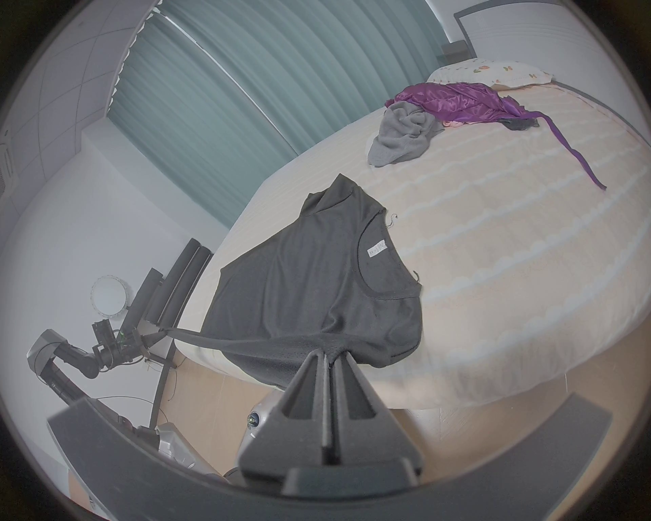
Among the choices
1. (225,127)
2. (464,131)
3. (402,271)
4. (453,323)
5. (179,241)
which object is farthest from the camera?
(179,241)

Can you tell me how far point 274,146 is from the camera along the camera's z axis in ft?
4.972

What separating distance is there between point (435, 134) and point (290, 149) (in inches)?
59.91

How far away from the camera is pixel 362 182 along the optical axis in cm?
42.6

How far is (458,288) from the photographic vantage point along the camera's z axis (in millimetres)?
171

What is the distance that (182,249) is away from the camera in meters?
1.984

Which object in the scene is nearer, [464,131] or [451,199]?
[451,199]

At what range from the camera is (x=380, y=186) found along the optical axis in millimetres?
369

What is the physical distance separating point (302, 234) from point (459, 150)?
422 millimetres

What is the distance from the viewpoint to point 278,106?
1.216 meters

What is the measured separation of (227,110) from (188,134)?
61.7 centimetres

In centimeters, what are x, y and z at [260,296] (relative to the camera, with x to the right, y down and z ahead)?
(-14.8, 8.4, 38.5)

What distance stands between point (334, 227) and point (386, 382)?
11.73 inches

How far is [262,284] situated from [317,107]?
1.591 m

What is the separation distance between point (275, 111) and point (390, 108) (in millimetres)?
1448

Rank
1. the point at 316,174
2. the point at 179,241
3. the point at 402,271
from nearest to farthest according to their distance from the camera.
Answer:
the point at 402,271
the point at 316,174
the point at 179,241

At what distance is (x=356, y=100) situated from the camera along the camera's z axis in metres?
1.137

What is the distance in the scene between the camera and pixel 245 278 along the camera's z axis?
48.7 centimetres

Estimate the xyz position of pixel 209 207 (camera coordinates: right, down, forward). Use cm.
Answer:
(-170.5, -78.1, 224.6)

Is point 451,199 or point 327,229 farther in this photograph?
point 327,229

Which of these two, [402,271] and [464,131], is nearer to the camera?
[402,271]

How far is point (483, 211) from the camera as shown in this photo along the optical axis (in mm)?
194

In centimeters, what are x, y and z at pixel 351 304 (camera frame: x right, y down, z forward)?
(3.7, 6.2, 24.1)
